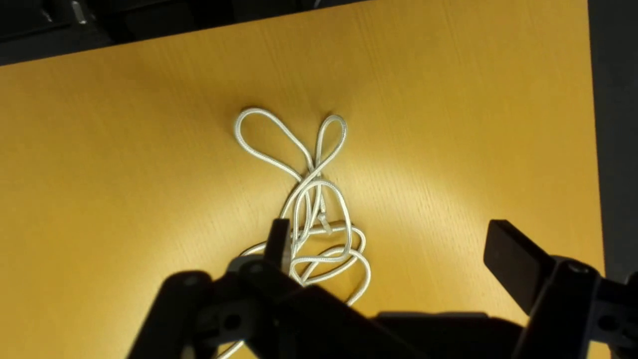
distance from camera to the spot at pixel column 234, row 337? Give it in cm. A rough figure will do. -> 11
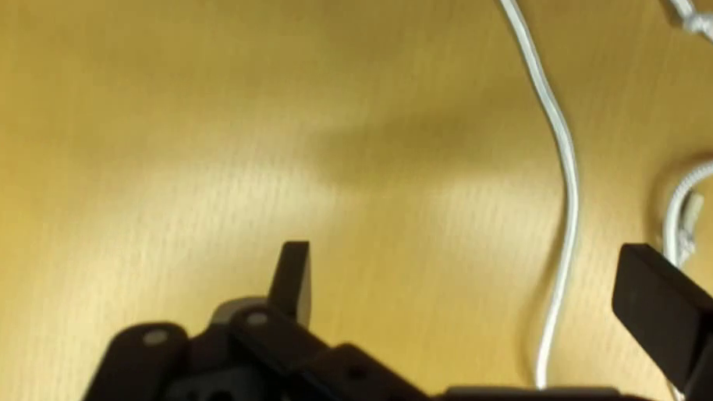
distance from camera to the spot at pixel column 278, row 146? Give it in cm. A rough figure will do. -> 29
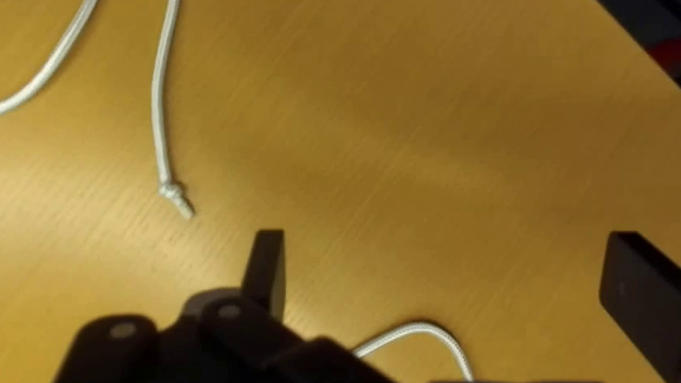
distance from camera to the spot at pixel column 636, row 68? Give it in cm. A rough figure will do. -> 38
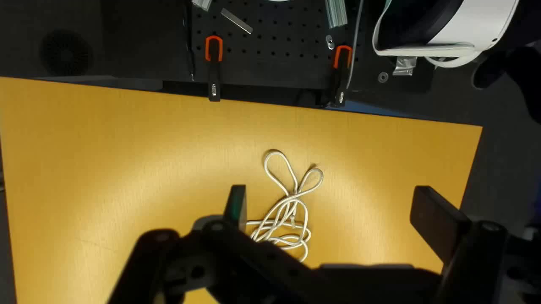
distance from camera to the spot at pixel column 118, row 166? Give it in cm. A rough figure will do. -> 58
